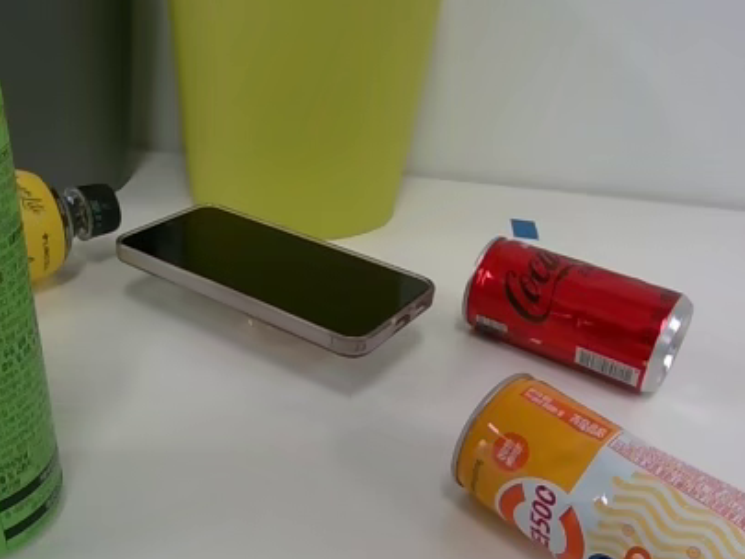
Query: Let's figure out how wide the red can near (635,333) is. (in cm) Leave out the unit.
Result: 5.2
